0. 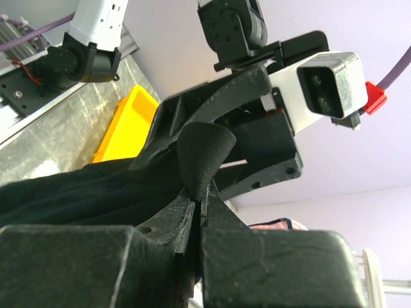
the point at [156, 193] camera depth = 17.6 centimetres
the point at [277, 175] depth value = 22.3 centimetres
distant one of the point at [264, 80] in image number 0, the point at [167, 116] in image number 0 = the point at [167, 116] in image number 0
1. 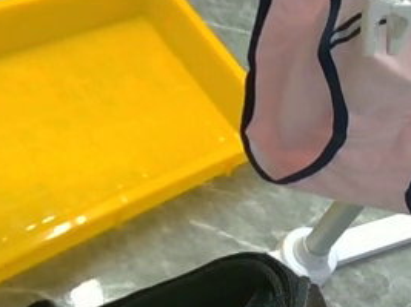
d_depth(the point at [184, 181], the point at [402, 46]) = 29.2 centimetres
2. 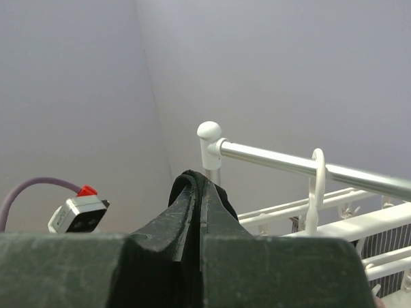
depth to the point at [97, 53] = 65.3 centimetres
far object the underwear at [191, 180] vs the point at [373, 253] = the point at [373, 253]
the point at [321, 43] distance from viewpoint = 47.1 centimetres
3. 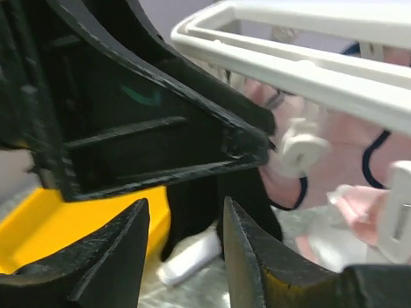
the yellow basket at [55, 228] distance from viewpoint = 63.1 centimetres
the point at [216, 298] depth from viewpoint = 50.3 centimetres
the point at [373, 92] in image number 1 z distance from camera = 30.4 centimetres
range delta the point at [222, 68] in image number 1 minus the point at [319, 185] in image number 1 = 25.8 centimetres
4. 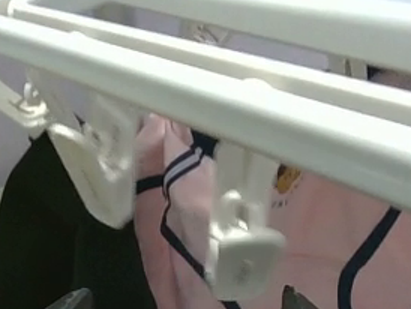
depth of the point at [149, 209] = 27.2 centimetres
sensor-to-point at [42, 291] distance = 28.3 centimetres
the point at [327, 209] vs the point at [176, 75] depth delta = 14.9 centimetres
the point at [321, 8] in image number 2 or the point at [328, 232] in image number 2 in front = the point at [328, 232] in image number 2
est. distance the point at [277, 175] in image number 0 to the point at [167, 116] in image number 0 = 11.1 centimetres
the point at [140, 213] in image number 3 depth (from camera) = 12.8 centimetres
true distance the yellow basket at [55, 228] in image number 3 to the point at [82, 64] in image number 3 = 57.2 centimetres
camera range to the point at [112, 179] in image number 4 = 21.8 centimetres
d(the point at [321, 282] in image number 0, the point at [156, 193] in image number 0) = 15.5 centimetres
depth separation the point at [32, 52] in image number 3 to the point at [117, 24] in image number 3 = 5.5 centimetres
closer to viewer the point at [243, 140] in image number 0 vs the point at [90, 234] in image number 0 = the point at [90, 234] in image number 0
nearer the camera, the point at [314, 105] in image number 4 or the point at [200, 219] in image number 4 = the point at [314, 105] in image number 4
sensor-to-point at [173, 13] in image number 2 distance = 64.4 centimetres
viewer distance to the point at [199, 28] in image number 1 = 67.1 centimetres
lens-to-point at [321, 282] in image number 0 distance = 2.9 centimetres
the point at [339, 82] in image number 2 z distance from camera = 48.1 centimetres
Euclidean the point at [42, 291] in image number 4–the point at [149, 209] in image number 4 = 6.9 centimetres
